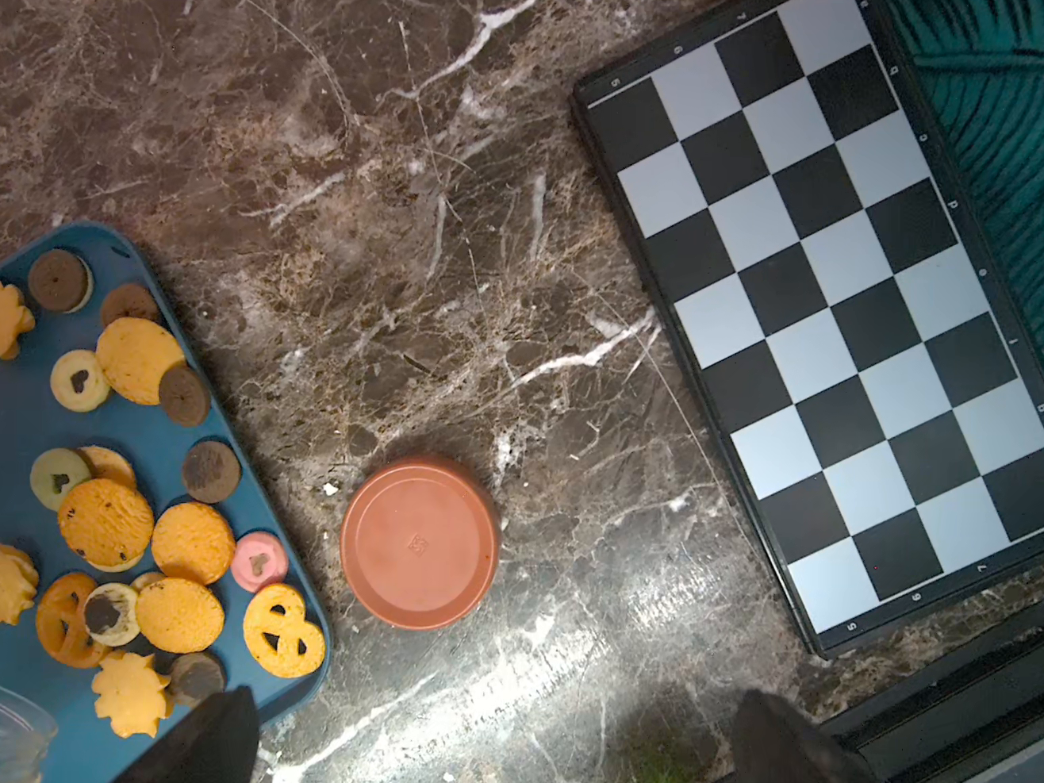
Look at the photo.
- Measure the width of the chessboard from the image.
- 14.4 centimetres
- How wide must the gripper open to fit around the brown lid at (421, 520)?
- 8.2 centimetres
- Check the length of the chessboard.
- 27.6 centimetres
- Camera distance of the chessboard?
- 24.4 centimetres
